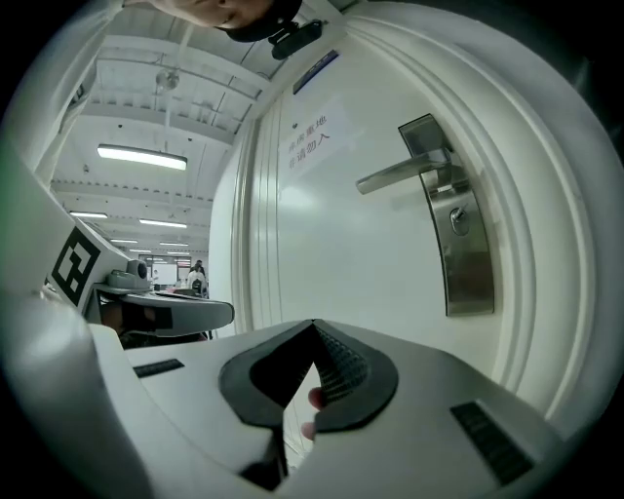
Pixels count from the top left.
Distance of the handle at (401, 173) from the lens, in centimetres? Around 16.7 centimetres.
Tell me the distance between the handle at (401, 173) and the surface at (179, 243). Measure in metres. I get 6.068 metres.
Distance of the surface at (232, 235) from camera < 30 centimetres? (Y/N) N
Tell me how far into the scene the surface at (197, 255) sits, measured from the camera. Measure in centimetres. 453.4 centimetres from the camera.
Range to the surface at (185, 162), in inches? The depth is 61.7 inches.
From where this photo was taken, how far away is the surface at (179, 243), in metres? I'd estimate 4.046 metres.
